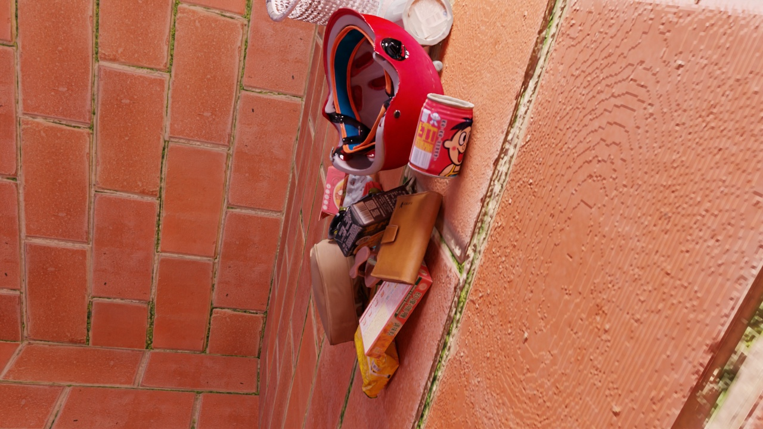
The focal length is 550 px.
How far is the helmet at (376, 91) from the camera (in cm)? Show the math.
Edge pixels: (370, 14), (370, 174)
Actual size ≈ 23.4 cm
Apparent size = 174 - 14 = 160 px
Distance = focal length · actual size / apparent size = 550 · 23.4 / 160 = 80.4 cm
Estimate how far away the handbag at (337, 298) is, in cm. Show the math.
Edge pixels: (319, 241), (352, 340)
Actual size ≈ 20.5 cm
Apparent size = √((352 - 319)² + (340 - 241)²) = 104 px
Distance = focal length · actual size / apparent size = 550 · 20.5 / 104 = 108.4 cm
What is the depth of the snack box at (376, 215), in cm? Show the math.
Edge pixels: (335, 241), (409, 184)
Actual size ≈ 15.0 cm
Apparent size = √((409 - 335)² + (241 - 184)²) = 93 px
Distance = focal length · actual size / apparent size = 550 · 15.0 / 93 = 88.7 cm
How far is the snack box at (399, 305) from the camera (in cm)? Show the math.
Edge pixels: (425, 266), (364, 354)
Actual size ≈ 15.7 cm
Apparent size = √((425 - 364)² + (354 - 266)²) = 107 px
Distance = focal length · actual size / apparent size = 550 · 15.7 / 107 = 80.7 cm
